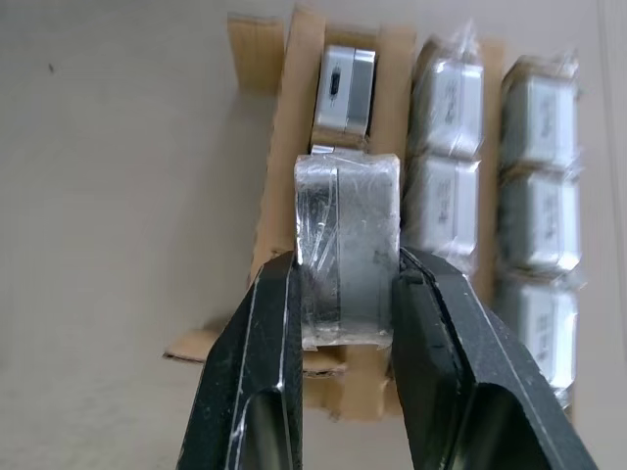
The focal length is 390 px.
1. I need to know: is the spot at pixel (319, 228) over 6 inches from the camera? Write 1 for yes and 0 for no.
0
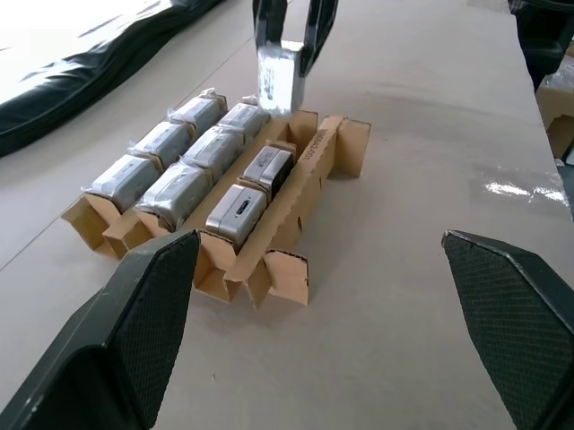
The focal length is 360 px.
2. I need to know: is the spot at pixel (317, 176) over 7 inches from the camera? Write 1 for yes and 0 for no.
1
